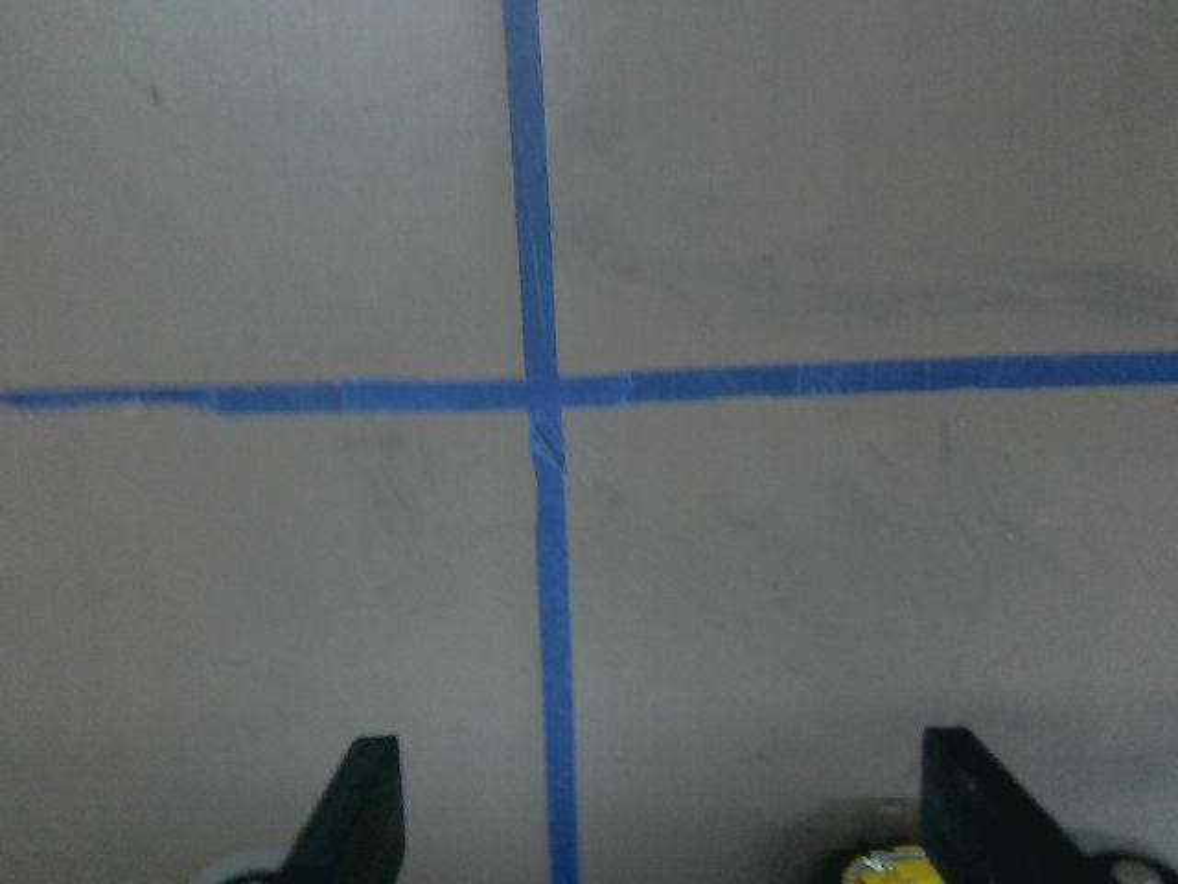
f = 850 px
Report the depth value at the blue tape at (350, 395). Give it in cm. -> 26.5
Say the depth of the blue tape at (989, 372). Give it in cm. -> 25.2
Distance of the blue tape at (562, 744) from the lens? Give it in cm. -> 28.3
